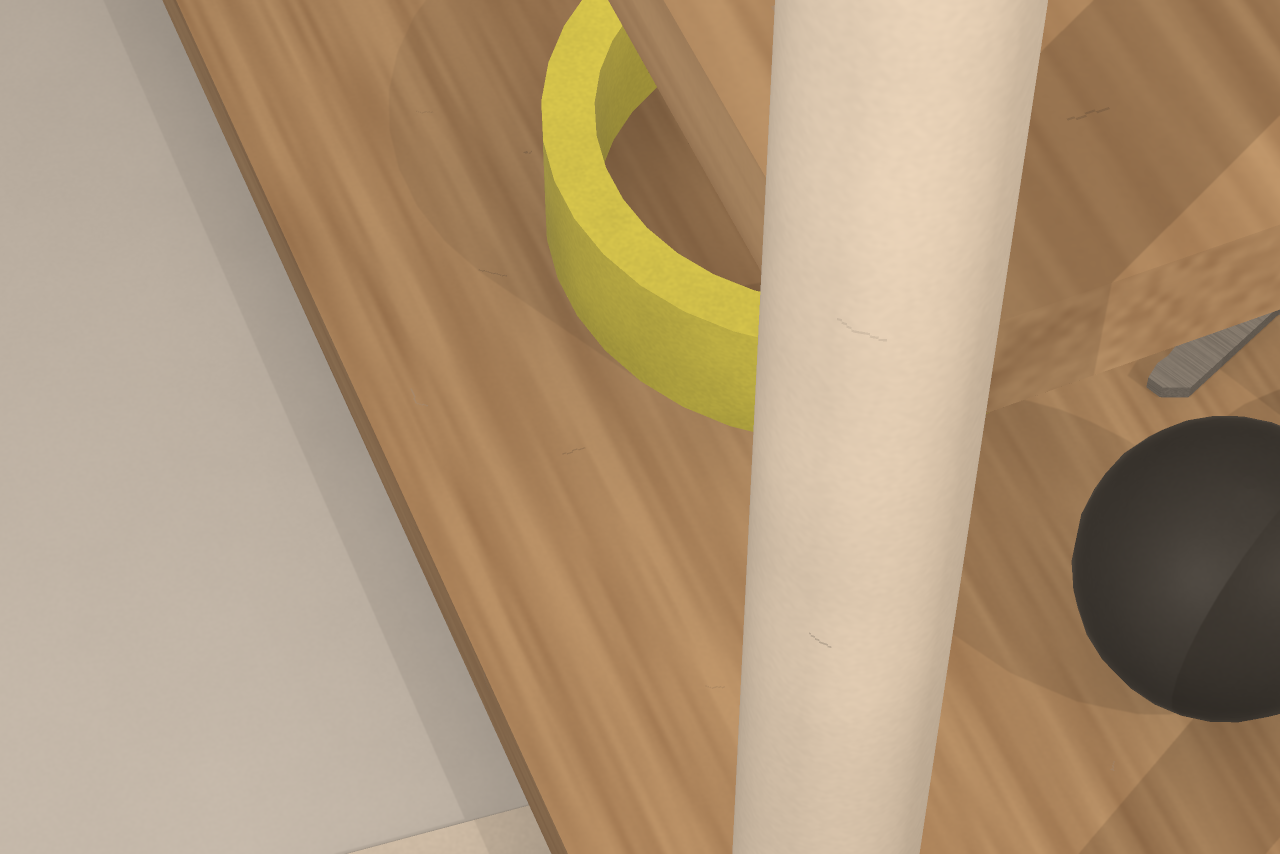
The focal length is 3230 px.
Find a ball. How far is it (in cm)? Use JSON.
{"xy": [1188, 568], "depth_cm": 43.3}
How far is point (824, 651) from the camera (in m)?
0.264
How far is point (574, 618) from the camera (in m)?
0.473
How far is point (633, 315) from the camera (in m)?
0.486
